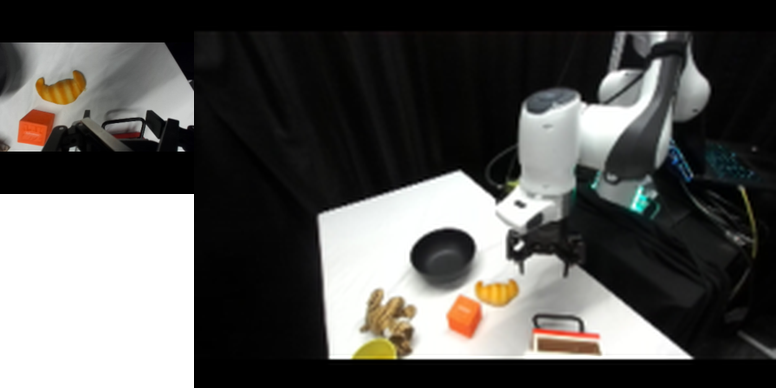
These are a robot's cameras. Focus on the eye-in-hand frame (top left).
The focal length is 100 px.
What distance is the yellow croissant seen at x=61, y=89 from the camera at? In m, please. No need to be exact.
0.22
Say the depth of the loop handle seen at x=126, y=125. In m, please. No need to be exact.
0.29
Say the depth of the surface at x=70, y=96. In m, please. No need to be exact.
0.22
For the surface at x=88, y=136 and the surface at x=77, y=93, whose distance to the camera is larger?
surface at x=77, y=93
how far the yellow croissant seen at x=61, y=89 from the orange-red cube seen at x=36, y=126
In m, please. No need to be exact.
0.09
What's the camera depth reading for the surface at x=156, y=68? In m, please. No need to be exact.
0.25
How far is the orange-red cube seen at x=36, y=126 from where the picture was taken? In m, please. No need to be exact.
0.22
